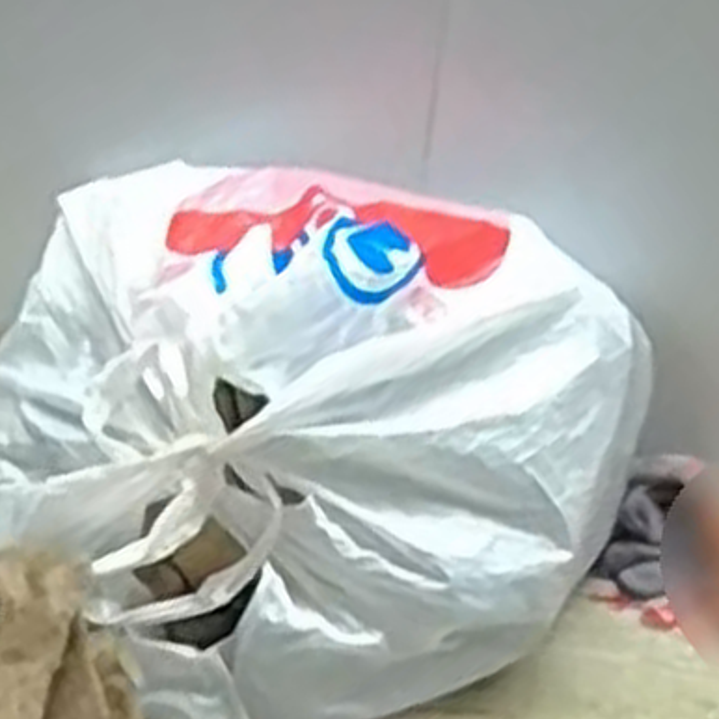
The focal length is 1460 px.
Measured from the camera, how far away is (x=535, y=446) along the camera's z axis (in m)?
0.62

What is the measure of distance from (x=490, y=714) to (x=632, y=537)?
136 millimetres

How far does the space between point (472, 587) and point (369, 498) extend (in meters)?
0.06

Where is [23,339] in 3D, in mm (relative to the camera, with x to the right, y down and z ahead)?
(-172, -10, 743)

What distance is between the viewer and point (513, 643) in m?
0.64

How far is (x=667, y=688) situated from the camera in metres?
0.67

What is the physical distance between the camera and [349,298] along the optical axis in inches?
24.23

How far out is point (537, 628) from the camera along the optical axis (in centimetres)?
63.9

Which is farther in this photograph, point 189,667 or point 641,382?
point 641,382

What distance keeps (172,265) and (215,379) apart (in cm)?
9.4

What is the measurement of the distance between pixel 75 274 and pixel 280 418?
18.4cm

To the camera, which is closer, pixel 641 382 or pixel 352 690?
pixel 352 690

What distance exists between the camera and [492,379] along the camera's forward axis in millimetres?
643

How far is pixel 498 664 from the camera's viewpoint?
0.64 m

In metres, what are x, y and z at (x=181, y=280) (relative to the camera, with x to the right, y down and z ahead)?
(-0.080, -0.036, 0.657)

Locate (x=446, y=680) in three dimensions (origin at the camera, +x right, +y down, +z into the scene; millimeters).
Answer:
(38, 140, 631)

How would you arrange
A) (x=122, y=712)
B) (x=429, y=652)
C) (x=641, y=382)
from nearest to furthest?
1. (x=122, y=712)
2. (x=429, y=652)
3. (x=641, y=382)

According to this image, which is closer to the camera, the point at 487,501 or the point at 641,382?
the point at 487,501

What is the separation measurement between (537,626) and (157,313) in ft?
0.70

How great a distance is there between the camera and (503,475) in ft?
2.03

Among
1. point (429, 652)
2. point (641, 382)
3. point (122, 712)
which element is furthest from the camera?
point (641, 382)

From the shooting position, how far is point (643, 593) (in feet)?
2.40

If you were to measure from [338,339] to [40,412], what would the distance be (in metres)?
0.16
